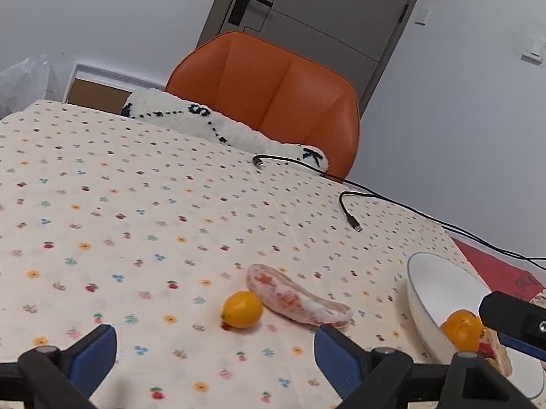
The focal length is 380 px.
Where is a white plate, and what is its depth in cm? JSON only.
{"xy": [439, 287], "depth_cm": 37.3}
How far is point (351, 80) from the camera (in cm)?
164.2
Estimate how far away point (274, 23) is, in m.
1.454
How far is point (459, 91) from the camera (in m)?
1.131
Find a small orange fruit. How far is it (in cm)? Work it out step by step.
Pixel: (241, 308)
Endpoints: (234, 327), (251, 292)
Size in the image = √((251 − 234)² + (327 − 292)²) = 39 px
True size ≈ 2.5 cm
Depth = focal length × true size / size in the image = 380 × 2.5 / 39 = 24.4 cm
